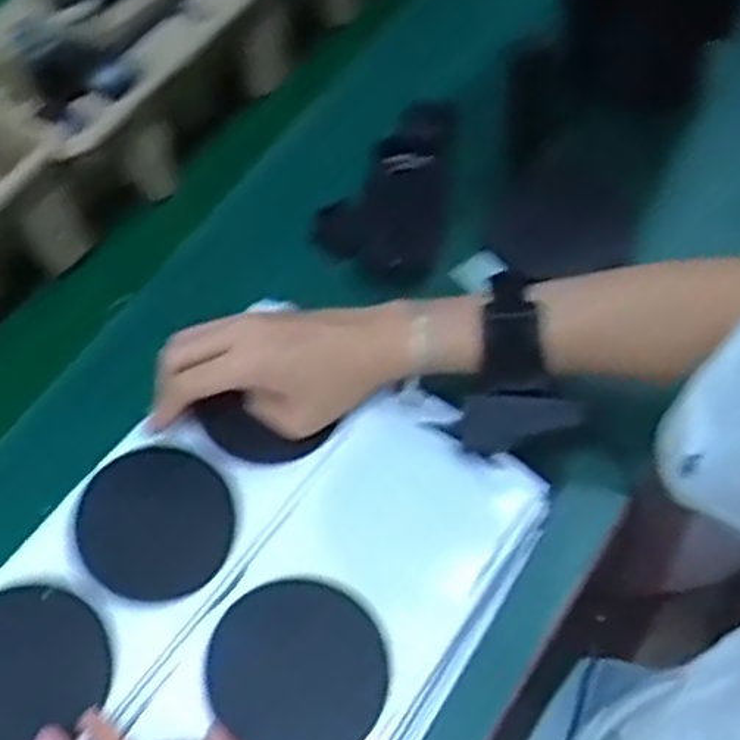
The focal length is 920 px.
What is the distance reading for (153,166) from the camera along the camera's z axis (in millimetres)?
649

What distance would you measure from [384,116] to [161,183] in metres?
0.171

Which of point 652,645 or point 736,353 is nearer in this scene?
point 736,353

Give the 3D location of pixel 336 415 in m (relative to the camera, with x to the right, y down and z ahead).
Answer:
(-0.020, 0.027, 0.536)

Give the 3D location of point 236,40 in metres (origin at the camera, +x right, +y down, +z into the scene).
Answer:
(-0.100, -0.246, 0.687)

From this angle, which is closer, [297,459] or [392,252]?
[297,459]

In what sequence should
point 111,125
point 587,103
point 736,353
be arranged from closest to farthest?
point 736,353 < point 111,125 < point 587,103

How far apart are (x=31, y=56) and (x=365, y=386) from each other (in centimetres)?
34.3

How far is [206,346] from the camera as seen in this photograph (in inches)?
20.05

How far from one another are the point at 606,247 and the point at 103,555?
0.536m

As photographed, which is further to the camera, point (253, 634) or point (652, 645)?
point (652, 645)

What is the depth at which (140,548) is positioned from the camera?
1.687 feet

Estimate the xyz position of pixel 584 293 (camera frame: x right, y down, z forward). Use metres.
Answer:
(0.118, -0.042, 0.509)

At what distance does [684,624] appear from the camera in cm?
111.3

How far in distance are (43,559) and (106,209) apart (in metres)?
0.274

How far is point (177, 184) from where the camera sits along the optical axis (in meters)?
0.691

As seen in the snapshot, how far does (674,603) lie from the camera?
1130 millimetres

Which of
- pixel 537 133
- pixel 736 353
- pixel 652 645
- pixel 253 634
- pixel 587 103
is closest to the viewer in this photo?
pixel 736 353

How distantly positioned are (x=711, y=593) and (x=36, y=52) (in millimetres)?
892

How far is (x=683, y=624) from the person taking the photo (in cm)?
111.7

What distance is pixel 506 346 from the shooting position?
509mm

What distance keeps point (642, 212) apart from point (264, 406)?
40.2 cm

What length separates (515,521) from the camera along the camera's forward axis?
51.7 cm
